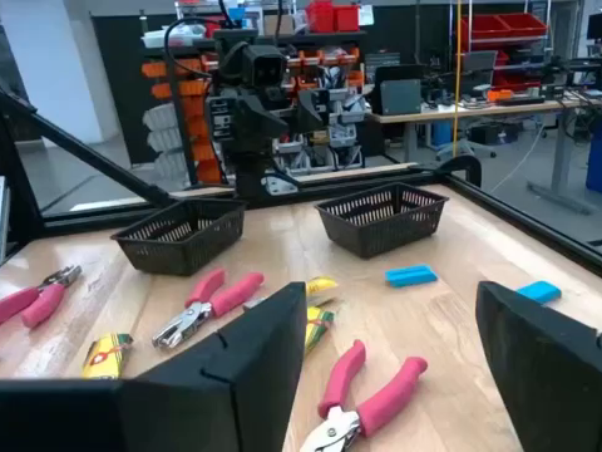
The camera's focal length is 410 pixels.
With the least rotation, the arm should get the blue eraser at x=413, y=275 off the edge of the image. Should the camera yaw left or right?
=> Left.
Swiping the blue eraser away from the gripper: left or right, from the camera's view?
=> Right.
